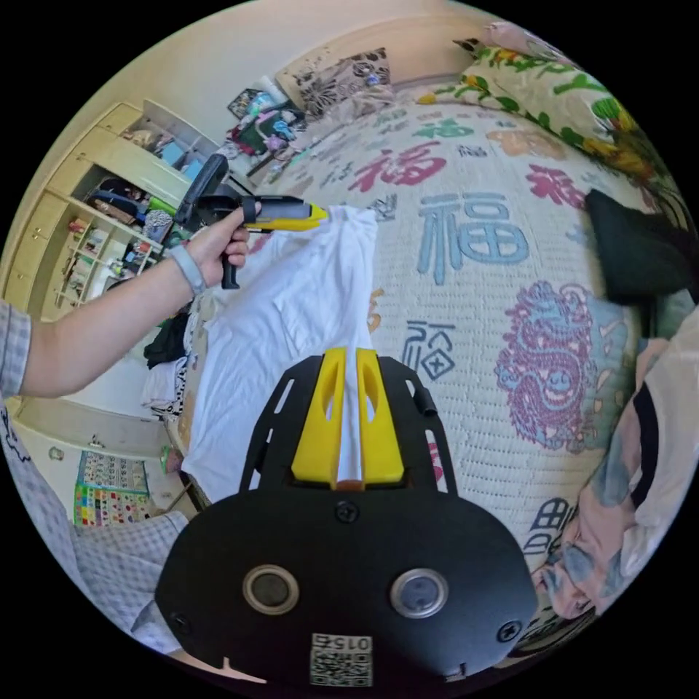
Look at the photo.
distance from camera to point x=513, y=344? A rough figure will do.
0.16 metres
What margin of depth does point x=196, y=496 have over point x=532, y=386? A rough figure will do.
1.11 metres
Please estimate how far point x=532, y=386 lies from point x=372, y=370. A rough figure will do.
0.17 metres
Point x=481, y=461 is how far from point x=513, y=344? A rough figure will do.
0.12 metres
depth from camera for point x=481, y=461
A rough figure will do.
0.15 metres
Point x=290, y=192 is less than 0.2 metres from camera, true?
no
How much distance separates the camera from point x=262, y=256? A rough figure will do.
0.48 metres
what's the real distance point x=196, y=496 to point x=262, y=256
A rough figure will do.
2.06 metres
